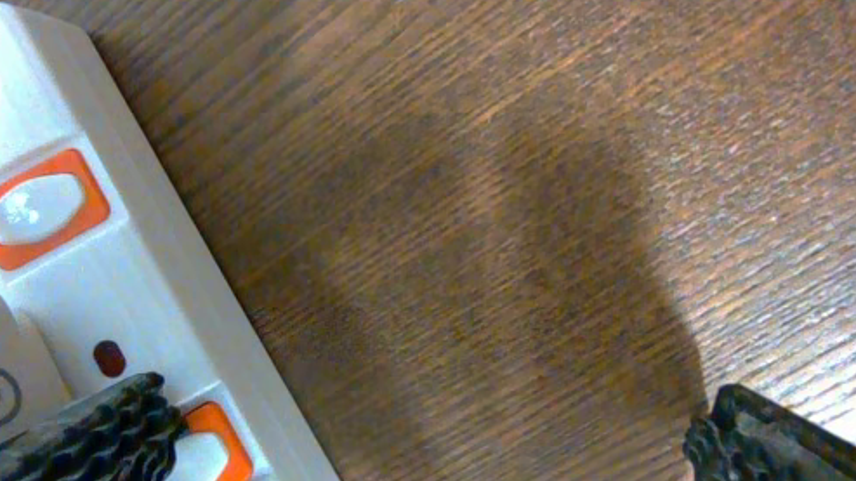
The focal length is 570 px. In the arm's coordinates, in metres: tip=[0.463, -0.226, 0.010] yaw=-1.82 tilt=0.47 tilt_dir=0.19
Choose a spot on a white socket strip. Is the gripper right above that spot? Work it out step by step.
White socket strip: pixel (127, 287)
Spot straight below the gripper: (459, 376)
Error right in the image ~ -0.056 m
Error up in the image ~ 0.019 m
Image right, in the arm's axes = (cos(yaw), sin(yaw)) = (cos(-1.82), sin(-1.82)) = (-0.247, -0.969)
Image up, in the arm's axes = (-sin(yaw), cos(yaw)) = (0.969, -0.247)
Move = error right * image right + error up * image up = -0.056 * (-0.247, -0.969) + 0.019 * (0.969, -0.247) = (0.032, 0.050) m
Goal = tip + move = (0.463, -0.226) + (0.032, 0.050) = (0.495, -0.176) m
Distance to move = sqrt(0.032**2 + 0.050**2) = 0.059 m
Lined up (within 0.02 m)? 0.059 >= 0.02, so no
